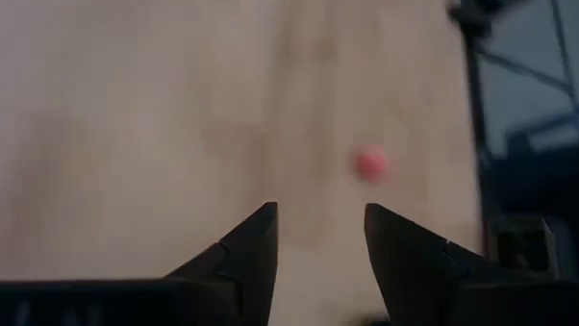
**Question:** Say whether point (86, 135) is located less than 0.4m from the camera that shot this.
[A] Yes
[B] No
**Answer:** [A]

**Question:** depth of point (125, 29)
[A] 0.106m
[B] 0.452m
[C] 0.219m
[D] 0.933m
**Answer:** [C]

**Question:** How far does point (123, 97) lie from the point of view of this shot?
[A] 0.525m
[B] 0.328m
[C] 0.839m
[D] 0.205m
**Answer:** [D]

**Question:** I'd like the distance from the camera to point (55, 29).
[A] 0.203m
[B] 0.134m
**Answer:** [A]

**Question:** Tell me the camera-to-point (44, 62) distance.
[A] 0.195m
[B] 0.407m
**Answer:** [A]

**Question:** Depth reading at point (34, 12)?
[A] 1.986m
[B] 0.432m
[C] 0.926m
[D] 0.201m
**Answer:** [D]

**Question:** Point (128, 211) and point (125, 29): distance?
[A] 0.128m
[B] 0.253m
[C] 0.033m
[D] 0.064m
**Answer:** [A]

